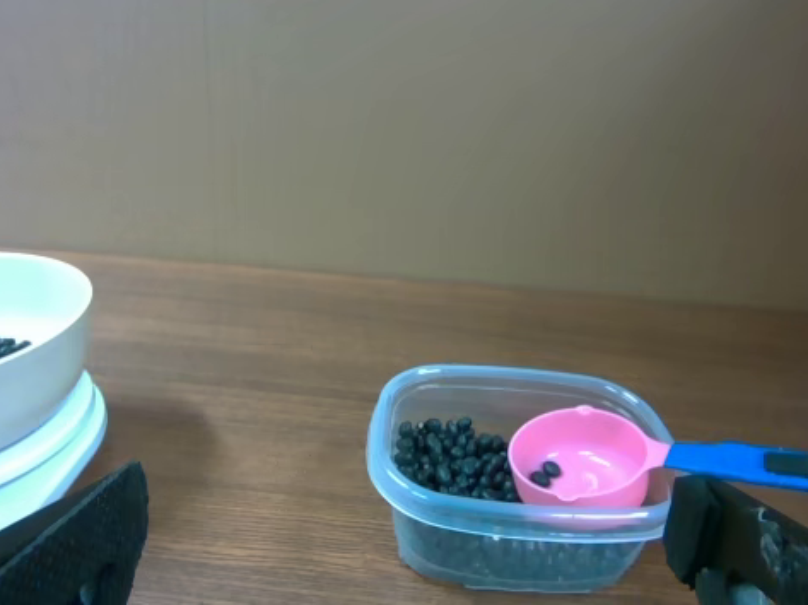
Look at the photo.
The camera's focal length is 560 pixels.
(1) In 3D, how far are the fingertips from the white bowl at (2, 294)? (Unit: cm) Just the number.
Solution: 39.0
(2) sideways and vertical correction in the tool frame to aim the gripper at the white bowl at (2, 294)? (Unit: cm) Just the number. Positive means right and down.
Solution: [-27.9, 8.0]
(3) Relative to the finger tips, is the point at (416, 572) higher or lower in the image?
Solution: lower
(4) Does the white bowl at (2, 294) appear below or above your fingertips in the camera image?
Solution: above
